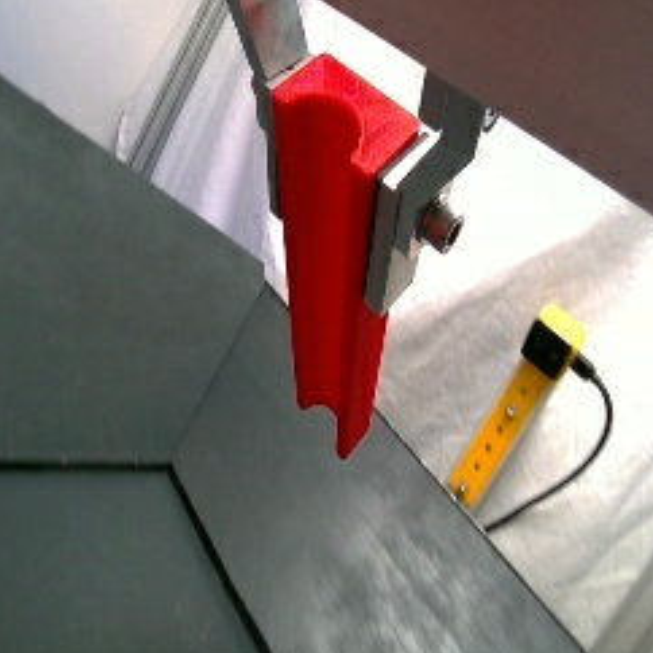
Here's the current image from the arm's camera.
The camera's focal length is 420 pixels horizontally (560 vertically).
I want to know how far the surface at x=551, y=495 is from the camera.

About 17.9 inches.

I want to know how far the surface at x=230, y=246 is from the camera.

About 20.1 inches.

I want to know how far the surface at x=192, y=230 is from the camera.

About 17.9 inches.

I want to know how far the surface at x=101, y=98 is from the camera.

About 33.5 inches.

